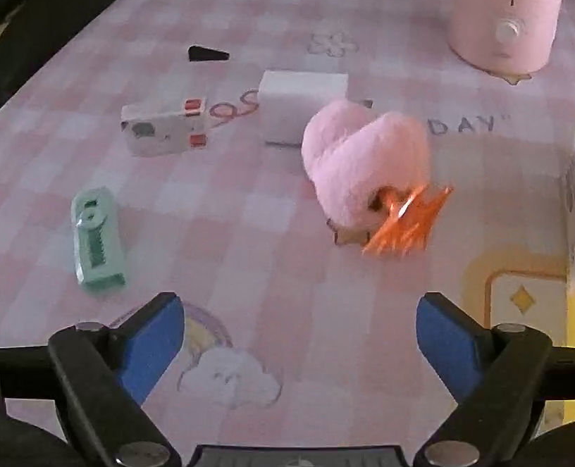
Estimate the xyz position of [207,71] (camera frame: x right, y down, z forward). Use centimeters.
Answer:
(-6.1, -12.2, 38.4)

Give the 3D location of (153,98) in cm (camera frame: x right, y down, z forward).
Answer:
(-9.7, -9.7, 36.5)

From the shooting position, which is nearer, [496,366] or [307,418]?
[496,366]

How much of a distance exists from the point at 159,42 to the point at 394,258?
0.930 ft

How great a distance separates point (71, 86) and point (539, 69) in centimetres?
37.3

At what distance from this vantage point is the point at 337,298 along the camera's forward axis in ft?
0.827

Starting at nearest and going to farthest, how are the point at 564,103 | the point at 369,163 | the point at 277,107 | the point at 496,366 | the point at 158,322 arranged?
1. the point at 496,366
2. the point at 158,322
3. the point at 369,163
4. the point at 277,107
5. the point at 564,103

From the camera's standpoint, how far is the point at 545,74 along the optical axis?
363mm

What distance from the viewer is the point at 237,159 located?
1.045ft

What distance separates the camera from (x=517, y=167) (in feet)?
0.985

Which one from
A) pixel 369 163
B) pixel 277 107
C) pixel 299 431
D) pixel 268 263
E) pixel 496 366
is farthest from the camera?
pixel 277 107

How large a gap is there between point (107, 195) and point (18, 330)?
92 millimetres

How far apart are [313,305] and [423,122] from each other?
155mm

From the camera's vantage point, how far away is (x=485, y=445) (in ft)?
0.198

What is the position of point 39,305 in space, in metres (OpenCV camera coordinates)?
(-0.130, 0.040, 0.256)

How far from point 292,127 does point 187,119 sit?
63 mm

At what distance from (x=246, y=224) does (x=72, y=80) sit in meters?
0.220

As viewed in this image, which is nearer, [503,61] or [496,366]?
[496,366]

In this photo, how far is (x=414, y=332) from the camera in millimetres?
237

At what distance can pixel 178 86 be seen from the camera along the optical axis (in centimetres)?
37.3

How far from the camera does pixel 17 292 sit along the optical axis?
261 millimetres

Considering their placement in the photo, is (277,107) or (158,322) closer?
(158,322)

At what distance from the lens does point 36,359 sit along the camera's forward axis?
82mm
